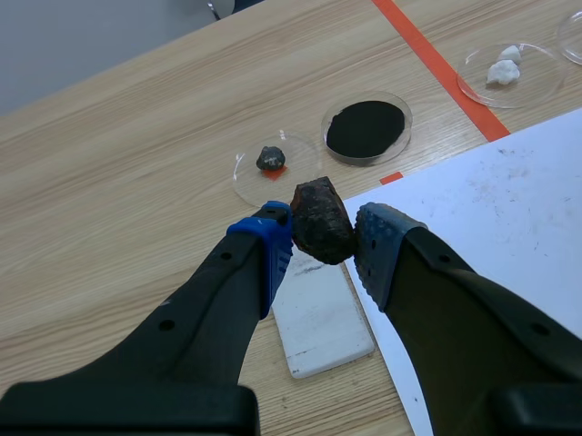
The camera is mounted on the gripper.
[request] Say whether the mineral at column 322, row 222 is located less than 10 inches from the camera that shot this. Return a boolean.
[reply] True
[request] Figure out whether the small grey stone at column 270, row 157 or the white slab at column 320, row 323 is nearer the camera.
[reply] The white slab.
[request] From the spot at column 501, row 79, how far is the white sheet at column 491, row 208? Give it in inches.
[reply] 5.5 inches.
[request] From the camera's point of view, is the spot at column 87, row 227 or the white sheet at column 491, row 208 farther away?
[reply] The spot at column 87, row 227.
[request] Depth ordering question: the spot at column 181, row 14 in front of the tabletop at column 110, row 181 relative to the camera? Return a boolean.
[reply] False
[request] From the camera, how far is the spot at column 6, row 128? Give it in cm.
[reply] 54.8 centimeters.
